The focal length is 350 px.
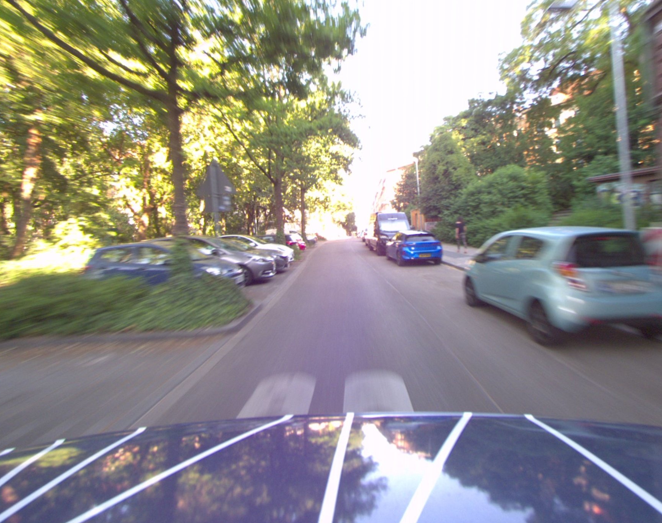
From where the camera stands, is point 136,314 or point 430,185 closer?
point 136,314

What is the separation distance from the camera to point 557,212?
81.4 ft

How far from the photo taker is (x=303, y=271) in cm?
1475

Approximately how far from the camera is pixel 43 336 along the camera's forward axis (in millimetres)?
5814

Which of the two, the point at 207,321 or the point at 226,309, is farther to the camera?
the point at 226,309

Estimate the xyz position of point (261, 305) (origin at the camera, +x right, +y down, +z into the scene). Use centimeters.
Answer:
(-157, 101, 830)

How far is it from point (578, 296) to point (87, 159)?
36424 millimetres

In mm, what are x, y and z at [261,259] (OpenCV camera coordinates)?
(-2115, -99, 11064)

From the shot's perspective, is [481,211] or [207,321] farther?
[481,211]

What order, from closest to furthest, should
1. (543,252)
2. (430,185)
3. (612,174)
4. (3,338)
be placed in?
1. (543,252)
2. (3,338)
3. (612,174)
4. (430,185)

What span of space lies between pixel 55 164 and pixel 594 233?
24.1m

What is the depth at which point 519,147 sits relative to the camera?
28.9 m

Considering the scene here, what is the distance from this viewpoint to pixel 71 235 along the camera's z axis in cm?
1848

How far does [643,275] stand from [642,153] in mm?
19701

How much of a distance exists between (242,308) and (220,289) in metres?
0.55

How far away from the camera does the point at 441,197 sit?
2369 cm

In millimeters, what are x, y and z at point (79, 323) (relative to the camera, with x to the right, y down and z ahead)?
(-3963, 962, 5861)

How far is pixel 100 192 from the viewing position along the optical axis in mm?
18804

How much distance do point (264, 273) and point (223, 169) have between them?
21623 millimetres

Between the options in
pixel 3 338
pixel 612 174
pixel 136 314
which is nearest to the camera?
pixel 3 338

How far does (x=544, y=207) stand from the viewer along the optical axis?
64.4 ft

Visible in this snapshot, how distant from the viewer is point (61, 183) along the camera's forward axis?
20.2 meters

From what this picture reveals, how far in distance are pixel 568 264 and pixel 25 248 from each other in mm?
20545
